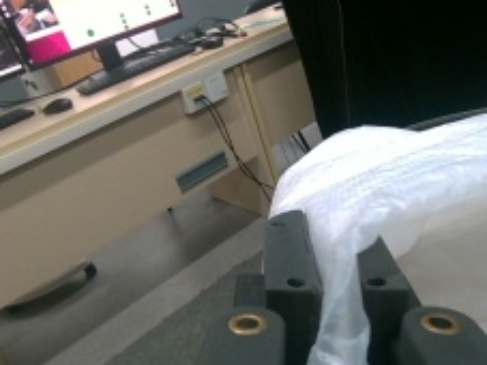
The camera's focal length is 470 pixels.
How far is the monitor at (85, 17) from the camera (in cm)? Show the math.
Physical size: about 59.5 cm
Edges: (5, 17), (176, 17)
Size in the image = 176 - 5 = 171 px
Distance from the camera = focal length * physical size / size in the image = 470 * 59.5 / 171 = 163.5 cm
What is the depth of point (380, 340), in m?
0.084
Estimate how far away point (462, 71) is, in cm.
136.0
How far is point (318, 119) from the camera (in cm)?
159.9
